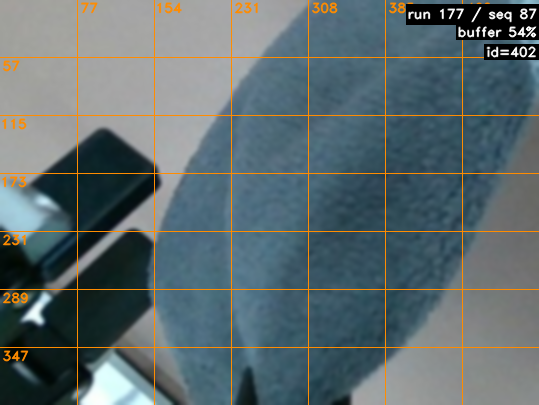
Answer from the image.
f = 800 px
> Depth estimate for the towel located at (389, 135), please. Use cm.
14.0 centimetres
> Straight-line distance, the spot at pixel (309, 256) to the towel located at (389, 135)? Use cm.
2.6 centimetres
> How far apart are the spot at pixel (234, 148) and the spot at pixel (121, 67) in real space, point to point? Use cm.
31.4 centimetres
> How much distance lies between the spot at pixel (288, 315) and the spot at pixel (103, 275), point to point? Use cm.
17.3 centimetres
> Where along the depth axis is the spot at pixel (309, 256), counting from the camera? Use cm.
14.1 centimetres
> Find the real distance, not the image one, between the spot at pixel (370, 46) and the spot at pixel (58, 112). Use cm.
36.8 centimetres
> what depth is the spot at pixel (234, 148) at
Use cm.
15.9 centimetres
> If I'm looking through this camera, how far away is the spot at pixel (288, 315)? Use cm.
13.9 centimetres
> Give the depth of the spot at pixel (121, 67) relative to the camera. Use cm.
45.6 centimetres
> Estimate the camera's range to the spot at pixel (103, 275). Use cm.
30.1 centimetres
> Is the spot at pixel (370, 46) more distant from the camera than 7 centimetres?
yep
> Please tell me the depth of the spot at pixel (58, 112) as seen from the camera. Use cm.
49.6 centimetres
